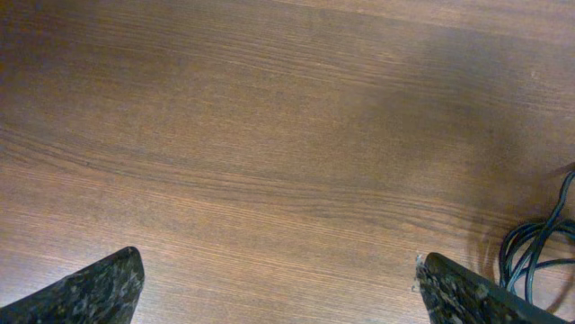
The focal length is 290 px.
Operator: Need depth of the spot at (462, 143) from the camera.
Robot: 14.1 in
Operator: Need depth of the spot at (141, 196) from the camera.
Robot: 13.7 in
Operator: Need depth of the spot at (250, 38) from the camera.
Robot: 15.3 in
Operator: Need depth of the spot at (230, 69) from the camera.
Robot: 15.0 in
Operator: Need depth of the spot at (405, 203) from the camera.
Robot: 13.5 in
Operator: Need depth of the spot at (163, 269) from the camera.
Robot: 13.0 in
